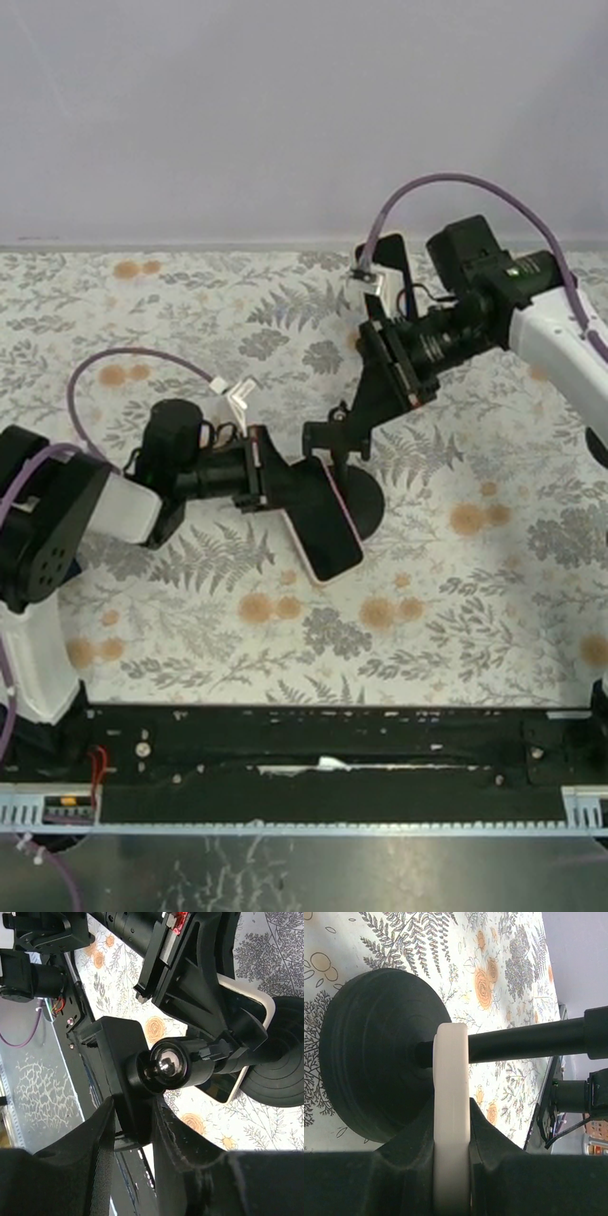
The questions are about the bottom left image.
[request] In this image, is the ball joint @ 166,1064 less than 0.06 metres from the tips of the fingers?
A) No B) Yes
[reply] B)
